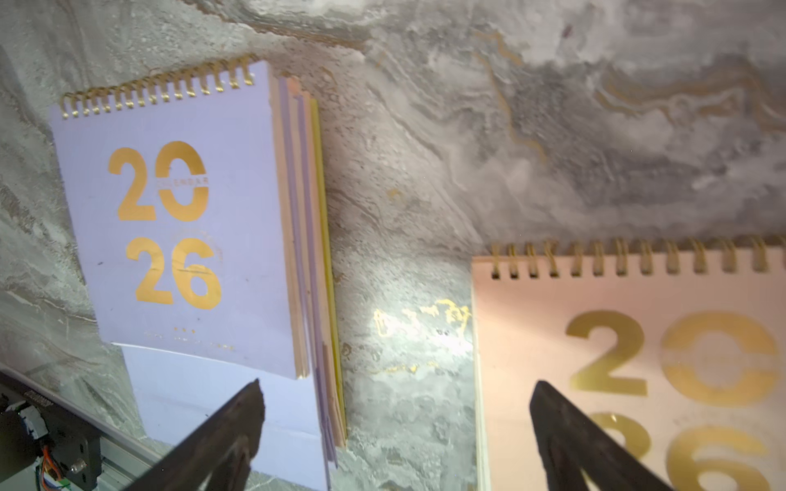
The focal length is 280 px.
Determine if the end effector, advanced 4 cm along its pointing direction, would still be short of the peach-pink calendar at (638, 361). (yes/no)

No.

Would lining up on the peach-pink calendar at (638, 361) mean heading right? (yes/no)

Yes.

